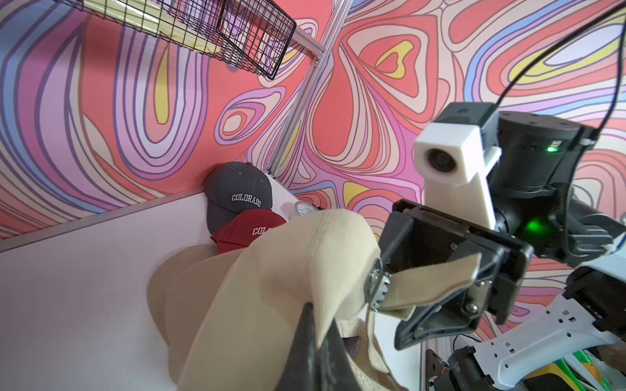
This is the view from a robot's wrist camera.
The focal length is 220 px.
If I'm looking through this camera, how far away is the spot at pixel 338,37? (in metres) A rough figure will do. ~0.72 metres
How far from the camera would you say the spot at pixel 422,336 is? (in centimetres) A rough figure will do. ~15 centimetres
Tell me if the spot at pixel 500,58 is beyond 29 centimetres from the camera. yes
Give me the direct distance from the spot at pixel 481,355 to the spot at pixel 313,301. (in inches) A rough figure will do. ~21 inches
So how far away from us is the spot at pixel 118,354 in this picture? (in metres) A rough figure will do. ~0.30 metres
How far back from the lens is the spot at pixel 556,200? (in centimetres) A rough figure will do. ~21 centimetres
